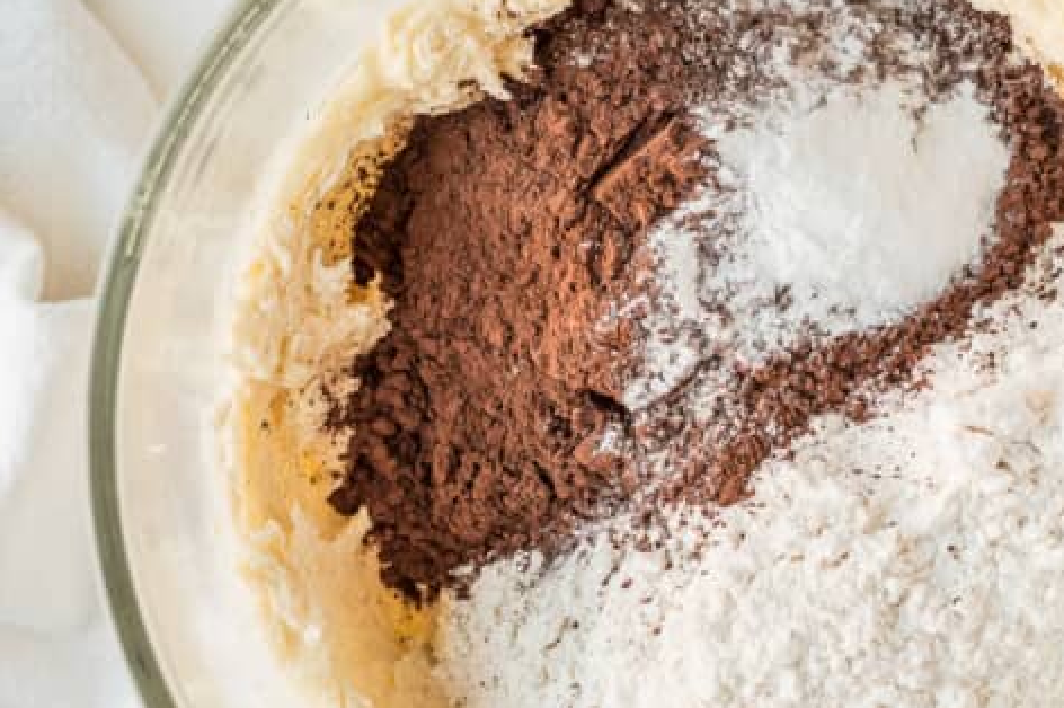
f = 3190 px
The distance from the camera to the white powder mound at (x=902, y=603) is 54.3 centimeters.
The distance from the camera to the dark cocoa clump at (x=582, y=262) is 55.4 centimeters.
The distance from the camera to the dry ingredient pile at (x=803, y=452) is 55.7 centimeters.
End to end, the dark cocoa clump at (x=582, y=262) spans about 14.4 centimeters.
